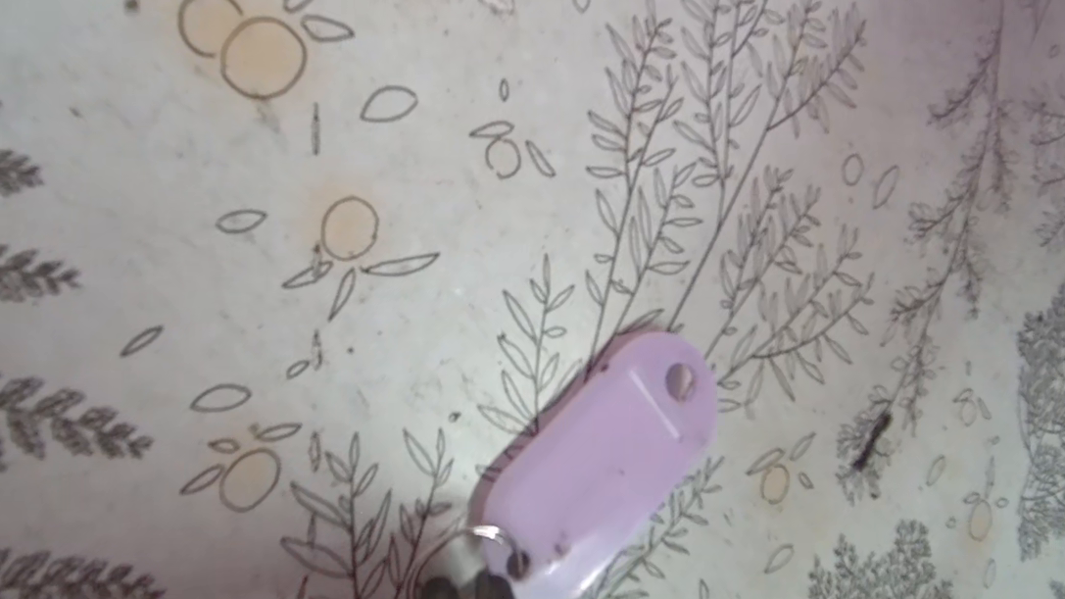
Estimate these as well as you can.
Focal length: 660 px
From end to end, how long is the lilac tag?
(1) 82 millimeters
(2) 45 millimeters
2

Depth reading at the lilac tag?
(1) 111 millimeters
(2) 32 millimeters
(3) 60 millimeters
1

